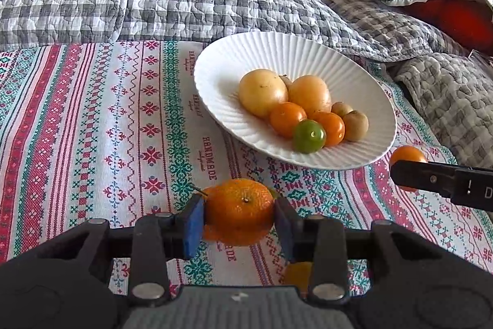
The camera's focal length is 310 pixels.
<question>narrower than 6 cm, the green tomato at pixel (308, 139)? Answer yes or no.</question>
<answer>yes</answer>
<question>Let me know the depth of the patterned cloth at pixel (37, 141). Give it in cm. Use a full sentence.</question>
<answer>Looking through the camera, the patterned cloth at pixel (37, 141) is about 22.8 cm away.</answer>
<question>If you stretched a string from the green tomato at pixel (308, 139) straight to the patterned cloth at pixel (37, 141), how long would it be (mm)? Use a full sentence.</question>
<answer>A string stretched from the green tomato at pixel (308, 139) to the patterned cloth at pixel (37, 141) would measure 234 mm.</answer>
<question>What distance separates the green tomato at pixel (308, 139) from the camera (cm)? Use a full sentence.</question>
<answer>The green tomato at pixel (308, 139) sits 23.9 cm from the camera.</answer>
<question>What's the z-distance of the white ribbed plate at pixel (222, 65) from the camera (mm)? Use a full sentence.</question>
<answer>Relative to the camera, the white ribbed plate at pixel (222, 65) sits at a depth of 315 mm.</answer>
